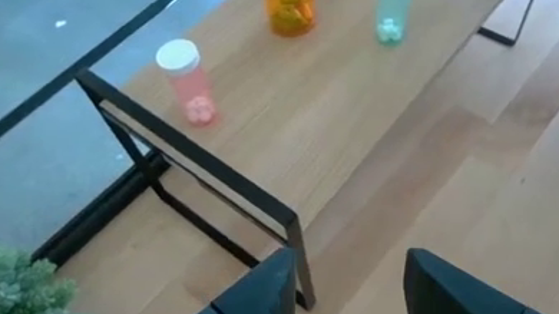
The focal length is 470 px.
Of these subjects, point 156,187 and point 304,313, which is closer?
point 304,313

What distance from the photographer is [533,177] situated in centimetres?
45.4

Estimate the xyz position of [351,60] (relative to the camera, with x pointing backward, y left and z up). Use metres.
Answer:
(-0.369, -0.057, 0.075)

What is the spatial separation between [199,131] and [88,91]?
0.086 metres

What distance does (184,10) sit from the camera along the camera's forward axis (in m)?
1.836

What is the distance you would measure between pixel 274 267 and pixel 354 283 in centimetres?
34.3

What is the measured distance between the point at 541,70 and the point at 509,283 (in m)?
0.270

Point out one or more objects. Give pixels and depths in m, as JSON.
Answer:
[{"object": "pink bottle", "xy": [184, 78], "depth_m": 0.305}]

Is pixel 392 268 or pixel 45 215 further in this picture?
pixel 45 215

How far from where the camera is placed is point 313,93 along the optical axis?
354 mm

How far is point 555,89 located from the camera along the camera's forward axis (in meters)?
0.513

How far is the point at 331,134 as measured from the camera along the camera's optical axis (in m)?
0.332

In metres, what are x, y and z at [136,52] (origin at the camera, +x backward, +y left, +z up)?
(-1.730, 0.510, 0.372)

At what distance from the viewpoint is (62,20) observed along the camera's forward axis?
1862 millimetres

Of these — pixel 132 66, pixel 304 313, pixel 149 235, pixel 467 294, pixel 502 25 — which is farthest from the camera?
pixel 132 66

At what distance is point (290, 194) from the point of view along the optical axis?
0.307m

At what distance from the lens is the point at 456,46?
369mm

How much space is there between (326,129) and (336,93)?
3.4cm
